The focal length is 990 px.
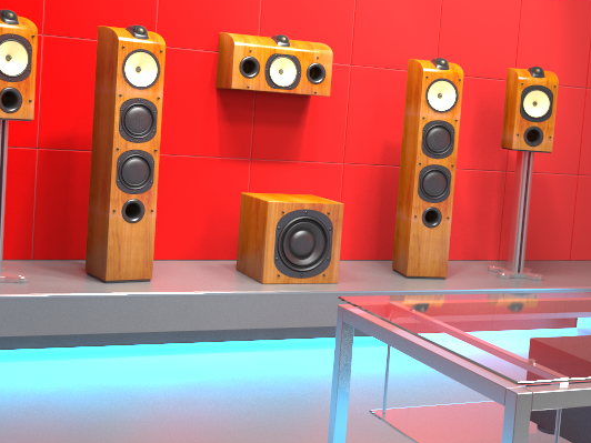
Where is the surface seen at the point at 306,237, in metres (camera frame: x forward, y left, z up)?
(4.31, -0.05, -0.07)

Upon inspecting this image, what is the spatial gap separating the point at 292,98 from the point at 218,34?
48cm

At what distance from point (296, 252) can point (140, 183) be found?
738mm

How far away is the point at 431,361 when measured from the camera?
146 cm

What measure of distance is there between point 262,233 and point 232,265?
1.55 feet

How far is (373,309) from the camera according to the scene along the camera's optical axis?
1667mm

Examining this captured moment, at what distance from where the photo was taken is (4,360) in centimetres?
376

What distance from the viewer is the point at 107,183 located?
13.2 ft

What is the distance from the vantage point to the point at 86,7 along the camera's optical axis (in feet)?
14.5

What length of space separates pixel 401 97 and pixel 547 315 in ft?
11.4

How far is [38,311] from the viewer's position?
147 inches

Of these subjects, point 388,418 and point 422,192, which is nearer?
point 388,418

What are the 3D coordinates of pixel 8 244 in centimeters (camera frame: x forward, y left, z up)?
(444, 126, -10)

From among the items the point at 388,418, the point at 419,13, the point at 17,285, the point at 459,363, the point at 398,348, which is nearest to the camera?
the point at 459,363

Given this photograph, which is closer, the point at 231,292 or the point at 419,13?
the point at 231,292

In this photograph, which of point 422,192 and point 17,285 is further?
point 422,192

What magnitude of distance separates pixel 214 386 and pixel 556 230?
274cm

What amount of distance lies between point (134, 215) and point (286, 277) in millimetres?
701

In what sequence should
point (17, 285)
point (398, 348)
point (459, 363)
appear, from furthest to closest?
1. point (17, 285)
2. point (398, 348)
3. point (459, 363)

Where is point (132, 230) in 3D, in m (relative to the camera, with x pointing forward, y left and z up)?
(4.08, 0.66, -0.04)

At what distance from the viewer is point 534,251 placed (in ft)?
18.2

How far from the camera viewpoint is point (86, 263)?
4.23m

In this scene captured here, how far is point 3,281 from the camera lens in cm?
395
